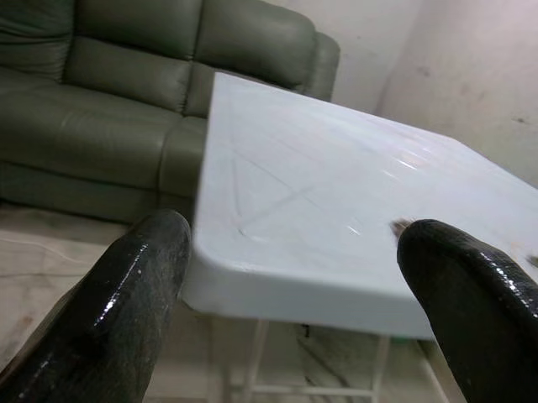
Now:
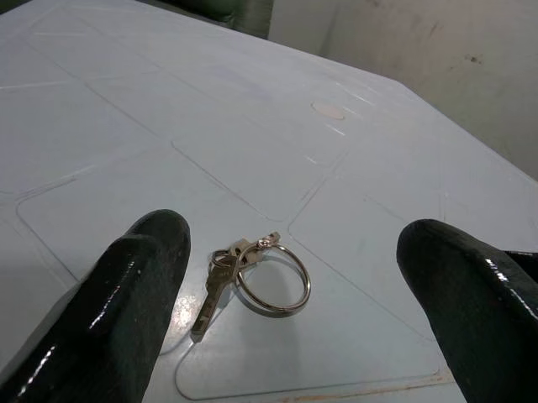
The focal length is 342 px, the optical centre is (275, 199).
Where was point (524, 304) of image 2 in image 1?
on the gripper
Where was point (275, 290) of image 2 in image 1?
hidden
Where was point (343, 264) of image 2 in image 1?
hidden
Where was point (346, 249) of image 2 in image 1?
hidden
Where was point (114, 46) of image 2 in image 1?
[272, 117]
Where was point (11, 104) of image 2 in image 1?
[263, 152]
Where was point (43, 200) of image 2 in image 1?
[312, 195]
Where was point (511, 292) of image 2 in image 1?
on the gripper
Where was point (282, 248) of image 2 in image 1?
hidden
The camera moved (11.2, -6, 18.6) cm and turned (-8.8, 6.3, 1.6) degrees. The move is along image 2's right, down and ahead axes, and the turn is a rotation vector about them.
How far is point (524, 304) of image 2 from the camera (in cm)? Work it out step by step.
Same point in image 1: it moves with the camera, so can't triangulate
Depth by eye ≈ 6.1 cm
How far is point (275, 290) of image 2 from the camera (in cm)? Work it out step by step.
Same point in image 1: hidden, so can't triangulate
Depth by eye ≈ 16.6 cm
